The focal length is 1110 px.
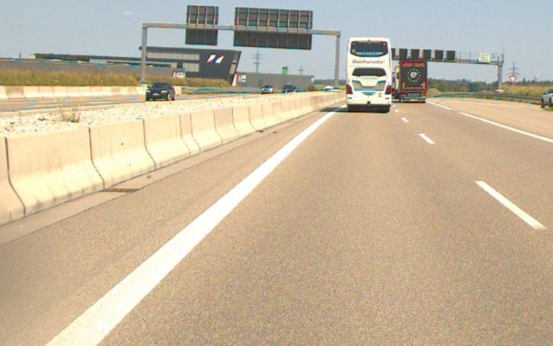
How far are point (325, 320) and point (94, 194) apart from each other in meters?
8.63

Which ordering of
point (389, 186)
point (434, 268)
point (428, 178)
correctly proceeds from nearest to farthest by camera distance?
point (434, 268)
point (389, 186)
point (428, 178)

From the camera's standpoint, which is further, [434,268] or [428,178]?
[428,178]

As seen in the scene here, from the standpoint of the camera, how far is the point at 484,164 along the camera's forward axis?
21.7m

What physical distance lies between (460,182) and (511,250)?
23.4 ft

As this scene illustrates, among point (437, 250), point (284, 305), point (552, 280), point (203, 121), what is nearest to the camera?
point (284, 305)

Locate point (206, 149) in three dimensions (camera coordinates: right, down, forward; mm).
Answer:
(-1546, -515, 25223)

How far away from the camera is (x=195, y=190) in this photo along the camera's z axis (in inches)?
632

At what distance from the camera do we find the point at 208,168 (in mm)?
19935

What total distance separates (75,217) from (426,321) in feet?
21.4

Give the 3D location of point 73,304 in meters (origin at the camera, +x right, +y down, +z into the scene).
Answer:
(-1.37, 0.85, 7.87)

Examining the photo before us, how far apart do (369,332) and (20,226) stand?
238 inches

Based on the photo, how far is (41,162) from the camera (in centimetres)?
1392

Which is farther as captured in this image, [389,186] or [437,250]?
[389,186]

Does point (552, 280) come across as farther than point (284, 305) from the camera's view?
Yes

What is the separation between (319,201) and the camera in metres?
14.7

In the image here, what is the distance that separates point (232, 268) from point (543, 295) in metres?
2.60

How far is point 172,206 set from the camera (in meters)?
14.0

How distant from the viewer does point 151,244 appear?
35.4 ft

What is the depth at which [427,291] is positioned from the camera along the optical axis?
27.2ft

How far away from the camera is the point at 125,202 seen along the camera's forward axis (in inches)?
567

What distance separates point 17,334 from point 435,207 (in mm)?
7921

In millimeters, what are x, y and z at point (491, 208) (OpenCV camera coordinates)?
(2690, 439, 13838)
